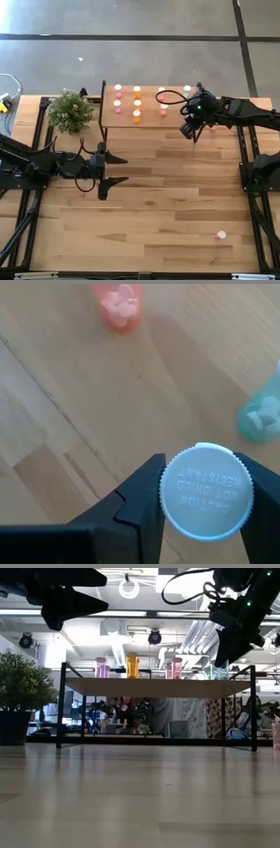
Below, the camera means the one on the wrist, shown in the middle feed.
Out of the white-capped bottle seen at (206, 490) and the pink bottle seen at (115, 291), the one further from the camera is the pink bottle.
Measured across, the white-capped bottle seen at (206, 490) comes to 2.6 cm.
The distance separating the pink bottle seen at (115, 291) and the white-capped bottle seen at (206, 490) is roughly 11.6 cm.
